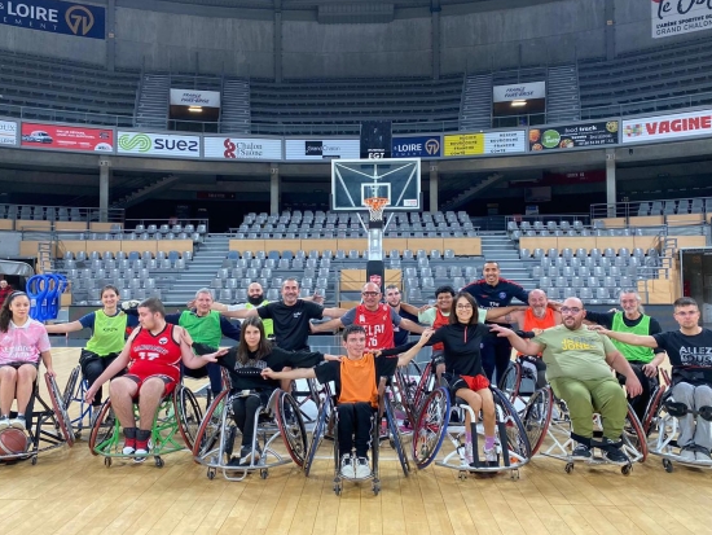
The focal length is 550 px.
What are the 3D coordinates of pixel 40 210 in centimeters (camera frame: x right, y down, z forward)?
(-1095, -198, 1895)

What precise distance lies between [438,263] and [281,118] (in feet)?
34.0

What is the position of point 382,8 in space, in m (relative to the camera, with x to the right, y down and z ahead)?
(1.10, -10.71, 22.69)

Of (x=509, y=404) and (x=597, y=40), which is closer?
(x=509, y=404)

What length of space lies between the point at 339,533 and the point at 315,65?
22678mm

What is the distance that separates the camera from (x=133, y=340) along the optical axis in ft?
14.3

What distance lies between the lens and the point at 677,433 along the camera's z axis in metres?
4.57

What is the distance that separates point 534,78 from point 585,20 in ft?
10.8

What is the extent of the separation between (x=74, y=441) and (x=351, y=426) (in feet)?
8.89

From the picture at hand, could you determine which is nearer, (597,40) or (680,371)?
(680,371)

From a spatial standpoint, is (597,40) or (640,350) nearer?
(640,350)

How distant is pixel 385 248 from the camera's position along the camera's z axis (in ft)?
53.2

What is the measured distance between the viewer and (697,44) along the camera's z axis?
65.1 feet

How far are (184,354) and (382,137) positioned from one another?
12772mm

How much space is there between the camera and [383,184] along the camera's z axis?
1305cm

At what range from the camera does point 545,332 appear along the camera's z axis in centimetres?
442

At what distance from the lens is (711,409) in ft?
12.7

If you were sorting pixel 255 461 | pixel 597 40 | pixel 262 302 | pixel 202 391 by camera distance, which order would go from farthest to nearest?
pixel 597 40
pixel 202 391
pixel 262 302
pixel 255 461

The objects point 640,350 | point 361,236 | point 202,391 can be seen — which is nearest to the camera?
point 640,350

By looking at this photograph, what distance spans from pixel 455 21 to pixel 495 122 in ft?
16.9

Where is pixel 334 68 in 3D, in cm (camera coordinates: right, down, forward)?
(-91, -848, 2332)

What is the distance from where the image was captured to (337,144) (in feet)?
63.7

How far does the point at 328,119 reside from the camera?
857 inches
